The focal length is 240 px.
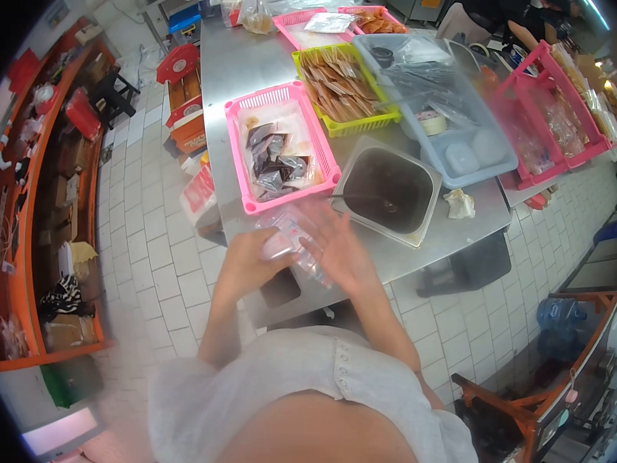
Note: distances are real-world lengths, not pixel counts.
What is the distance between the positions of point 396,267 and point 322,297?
166 mm

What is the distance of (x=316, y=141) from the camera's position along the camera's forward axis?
505 millimetres

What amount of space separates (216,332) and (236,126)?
439mm

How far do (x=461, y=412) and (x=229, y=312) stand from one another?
166.4cm

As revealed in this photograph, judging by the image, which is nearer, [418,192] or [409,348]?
[409,348]

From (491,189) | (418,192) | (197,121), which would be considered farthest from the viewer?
(197,121)

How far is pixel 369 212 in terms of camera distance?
482 millimetres

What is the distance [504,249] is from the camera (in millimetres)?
758

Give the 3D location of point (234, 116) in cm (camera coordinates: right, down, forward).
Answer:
(-18.0, -27.3, 49.8)

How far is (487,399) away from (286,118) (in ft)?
4.710

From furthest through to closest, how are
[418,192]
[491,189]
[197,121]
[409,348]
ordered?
[197,121]
[491,189]
[418,192]
[409,348]

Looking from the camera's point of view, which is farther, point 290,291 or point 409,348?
point 290,291

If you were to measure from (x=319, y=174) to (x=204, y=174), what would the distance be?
0.432m

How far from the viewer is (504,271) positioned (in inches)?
29.27

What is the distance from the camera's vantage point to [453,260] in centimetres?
85.5

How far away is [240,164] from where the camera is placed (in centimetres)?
47.9

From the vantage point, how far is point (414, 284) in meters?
1.208

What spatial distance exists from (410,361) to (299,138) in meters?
0.513

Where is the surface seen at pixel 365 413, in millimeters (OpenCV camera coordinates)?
(49, 168, 167)

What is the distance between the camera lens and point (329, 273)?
0.344 metres

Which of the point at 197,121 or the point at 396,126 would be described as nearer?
the point at 396,126

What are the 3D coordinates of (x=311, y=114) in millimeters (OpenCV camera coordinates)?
(4, -267, 498)

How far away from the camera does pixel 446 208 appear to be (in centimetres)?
48.5
